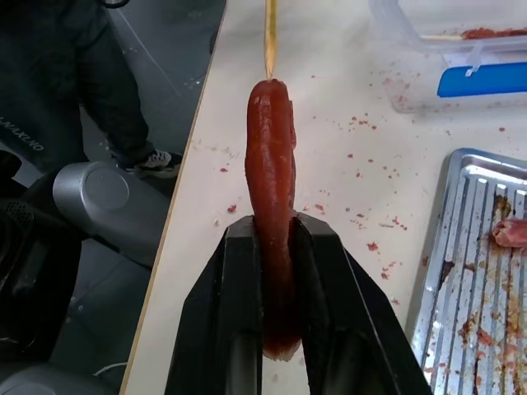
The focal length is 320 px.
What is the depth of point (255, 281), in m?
0.06
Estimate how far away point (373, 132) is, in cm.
26.5
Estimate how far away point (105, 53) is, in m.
0.75
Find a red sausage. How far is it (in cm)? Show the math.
Position in the image: (272, 139)
Edges: (268, 81), (275, 359)
Apparent size = √((275 − 268)² + (359 − 81)²) = 278 px
Real size ≈ 7.9 cm
Depth = focal length × real size / apparent size = 320 × 7.9 / 278 = 9.1 cm
